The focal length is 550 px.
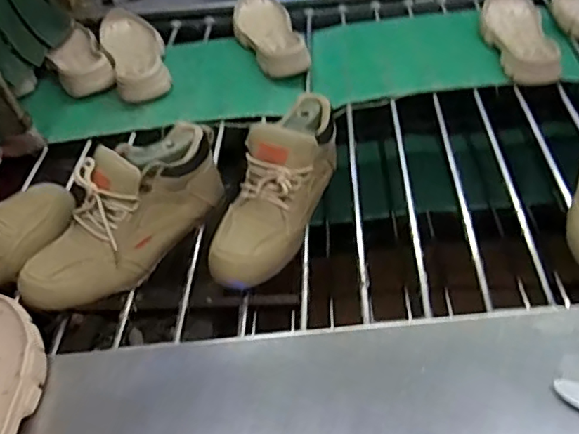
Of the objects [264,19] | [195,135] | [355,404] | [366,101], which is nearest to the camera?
[355,404]

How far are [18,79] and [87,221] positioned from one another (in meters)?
0.49

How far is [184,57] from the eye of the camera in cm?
110.0

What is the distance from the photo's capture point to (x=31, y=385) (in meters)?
0.56

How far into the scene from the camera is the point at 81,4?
4.072 feet

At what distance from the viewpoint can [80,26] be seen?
46.13 inches

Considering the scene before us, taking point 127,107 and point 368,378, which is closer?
point 368,378

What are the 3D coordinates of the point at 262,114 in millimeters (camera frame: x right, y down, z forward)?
(-41, -166, 911)

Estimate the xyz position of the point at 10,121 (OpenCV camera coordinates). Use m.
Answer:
(-0.403, -0.140, 0.866)

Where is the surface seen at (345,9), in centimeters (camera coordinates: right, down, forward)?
(12.0, -43.8, 116.3)

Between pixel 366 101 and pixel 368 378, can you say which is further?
pixel 366 101

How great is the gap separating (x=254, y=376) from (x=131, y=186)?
26.5 centimetres

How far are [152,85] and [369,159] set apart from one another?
0.56 metres

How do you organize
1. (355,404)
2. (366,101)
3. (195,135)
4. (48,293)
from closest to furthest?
1. (355,404)
2. (48,293)
3. (195,135)
4. (366,101)

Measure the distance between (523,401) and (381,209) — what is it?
0.74 m

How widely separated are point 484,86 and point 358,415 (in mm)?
634

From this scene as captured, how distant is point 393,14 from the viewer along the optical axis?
1127 millimetres

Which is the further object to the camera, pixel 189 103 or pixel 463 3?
pixel 463 3

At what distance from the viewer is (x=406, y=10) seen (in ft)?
3.71

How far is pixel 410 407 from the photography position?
49.4 cm

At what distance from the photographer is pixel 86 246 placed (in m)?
0.67

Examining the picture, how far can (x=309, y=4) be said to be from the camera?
3.904 feet

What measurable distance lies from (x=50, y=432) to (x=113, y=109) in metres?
0.59
